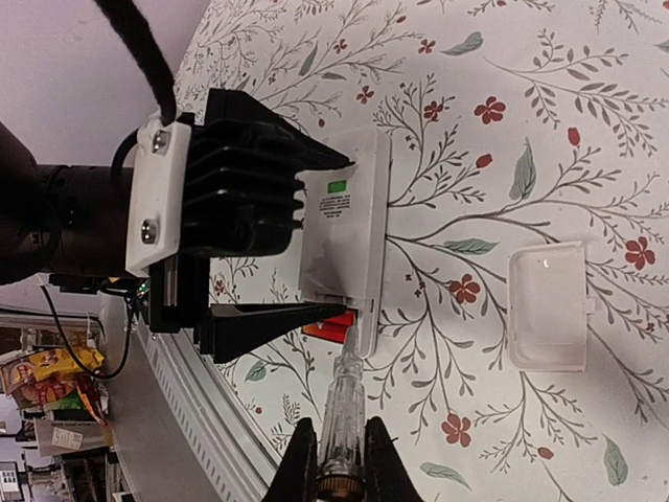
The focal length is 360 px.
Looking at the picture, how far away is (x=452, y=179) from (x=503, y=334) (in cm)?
8.4

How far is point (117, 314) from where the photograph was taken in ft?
1.878

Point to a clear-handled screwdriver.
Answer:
[340,403]

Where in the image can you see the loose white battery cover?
(549, 306)

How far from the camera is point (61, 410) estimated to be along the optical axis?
615 mm

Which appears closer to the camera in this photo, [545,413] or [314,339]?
[545,413]

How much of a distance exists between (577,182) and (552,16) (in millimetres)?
99

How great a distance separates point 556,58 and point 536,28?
0.024 m

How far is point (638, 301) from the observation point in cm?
11.3

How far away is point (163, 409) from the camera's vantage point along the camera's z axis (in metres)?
0.396

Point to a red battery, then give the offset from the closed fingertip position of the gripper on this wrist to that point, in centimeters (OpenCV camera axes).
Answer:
(332, 326), offset (-0.3, -0.7, 11.1)

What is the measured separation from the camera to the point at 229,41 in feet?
1.313

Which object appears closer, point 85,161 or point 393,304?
point 393,304

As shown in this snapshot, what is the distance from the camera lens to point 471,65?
178 millimetres

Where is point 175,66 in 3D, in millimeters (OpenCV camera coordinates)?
(-297, -336, 552)

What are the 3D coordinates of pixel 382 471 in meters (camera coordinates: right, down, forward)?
(0.009, 0.046, 0.063)

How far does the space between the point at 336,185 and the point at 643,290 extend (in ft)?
0.575

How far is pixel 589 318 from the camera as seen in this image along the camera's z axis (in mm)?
127

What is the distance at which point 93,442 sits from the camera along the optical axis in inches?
22.63

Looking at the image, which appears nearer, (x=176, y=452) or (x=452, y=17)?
(x=452, y=17)
